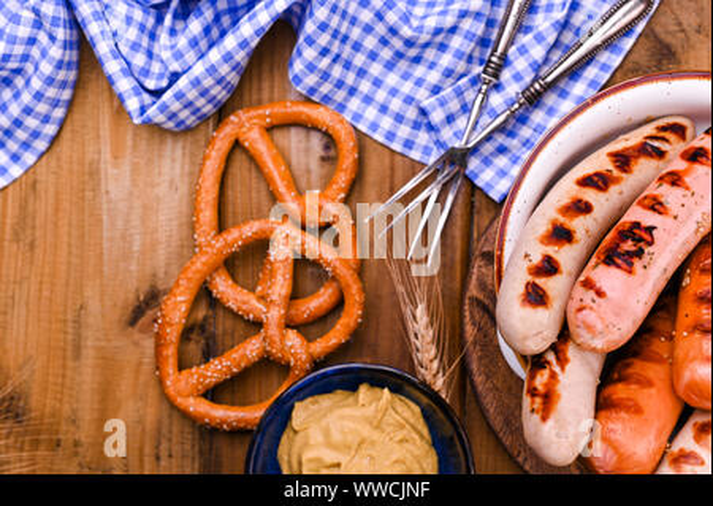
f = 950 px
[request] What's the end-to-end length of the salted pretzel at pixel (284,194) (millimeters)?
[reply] I'd guess 108 mm.
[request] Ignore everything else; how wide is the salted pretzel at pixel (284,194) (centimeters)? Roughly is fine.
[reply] Roughly 7 cm.
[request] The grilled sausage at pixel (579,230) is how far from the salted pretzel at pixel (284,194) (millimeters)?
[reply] I'd say 153 mm.
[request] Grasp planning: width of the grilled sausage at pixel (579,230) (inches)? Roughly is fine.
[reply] About 1 in across.
